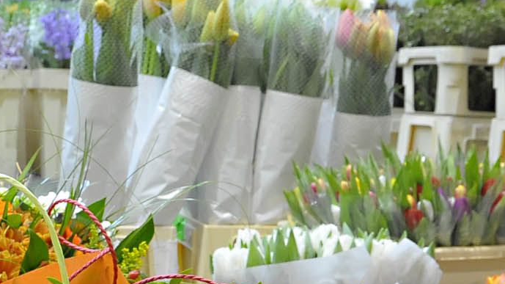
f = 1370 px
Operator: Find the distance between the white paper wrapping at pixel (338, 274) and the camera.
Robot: About 6.3 ft from the camera.
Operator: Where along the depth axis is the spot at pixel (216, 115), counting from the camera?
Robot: About 9.0 ft.
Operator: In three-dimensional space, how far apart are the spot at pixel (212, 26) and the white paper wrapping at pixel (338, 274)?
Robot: About 2.9 ft apart.
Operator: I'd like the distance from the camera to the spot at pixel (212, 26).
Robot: It's about 8.7 ft away.
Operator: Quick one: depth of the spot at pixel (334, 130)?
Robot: It's 9.5 ft away.
